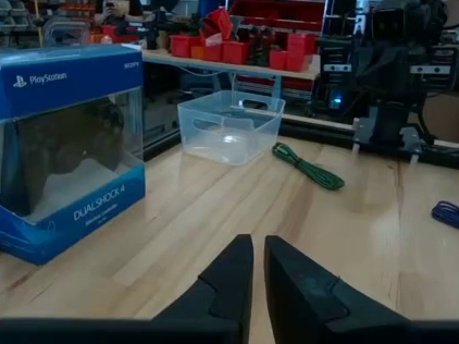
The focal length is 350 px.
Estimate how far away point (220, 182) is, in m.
0.522
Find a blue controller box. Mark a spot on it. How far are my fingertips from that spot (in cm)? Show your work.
Where the fingertips would meet: pixel (264, 255), depth ≈ 11.0 cm
Blue controller box: pixel (49, 101), depth ≈ 29.3 cm
Forward = object depth − fingertip depth = 29.3 − 11.0 = 18.3 cm
Right of the fingertips ≈ -16.3 cm
Down from the fingertips ≈ -9.6 cm
Distance = √(forward² + right² + down²) = √(18.3² + (-16.3)² + (-9.6)²) = 26.3 cm
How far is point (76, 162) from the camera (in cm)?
35.6
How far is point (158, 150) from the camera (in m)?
0.605
